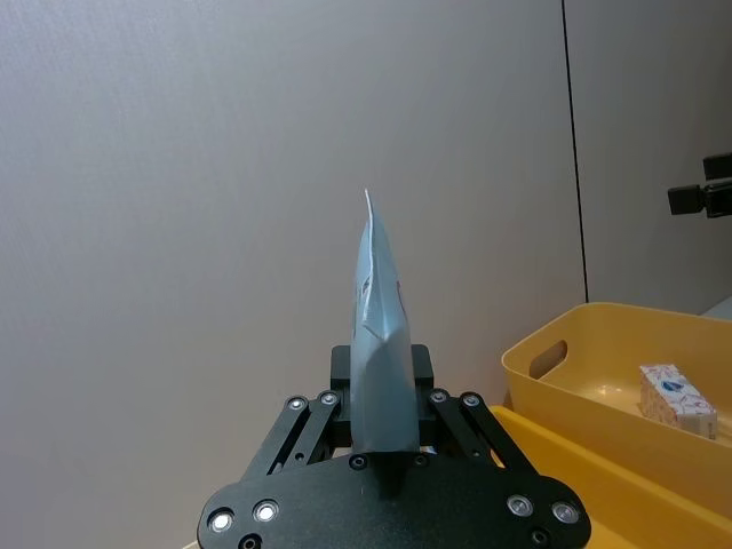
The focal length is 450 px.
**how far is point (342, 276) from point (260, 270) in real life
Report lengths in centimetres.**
7.6 cm

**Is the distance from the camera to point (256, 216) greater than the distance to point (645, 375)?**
no

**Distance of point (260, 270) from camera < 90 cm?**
yes

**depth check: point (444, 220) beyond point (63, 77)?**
yes

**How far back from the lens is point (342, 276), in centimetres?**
41.0 cm

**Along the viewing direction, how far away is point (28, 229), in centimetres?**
29.2 cm

